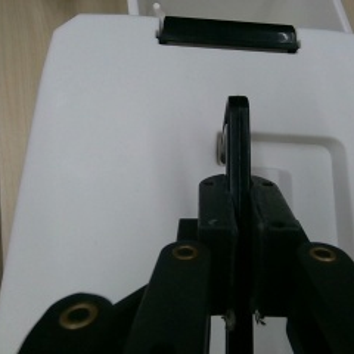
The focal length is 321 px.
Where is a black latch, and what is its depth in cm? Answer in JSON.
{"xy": [228, 32], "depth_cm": 15.9}
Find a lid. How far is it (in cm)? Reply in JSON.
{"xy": [114, 147], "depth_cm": 13.3}
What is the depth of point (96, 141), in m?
0.133
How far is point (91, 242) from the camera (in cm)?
11.5
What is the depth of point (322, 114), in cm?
15.5
